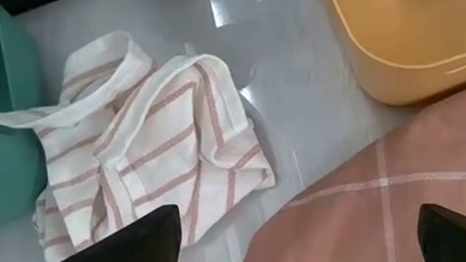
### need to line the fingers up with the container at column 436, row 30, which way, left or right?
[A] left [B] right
B

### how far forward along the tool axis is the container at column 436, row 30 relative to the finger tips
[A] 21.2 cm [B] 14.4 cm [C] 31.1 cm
C

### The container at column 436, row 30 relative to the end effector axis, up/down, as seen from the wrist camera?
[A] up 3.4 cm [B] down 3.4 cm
A

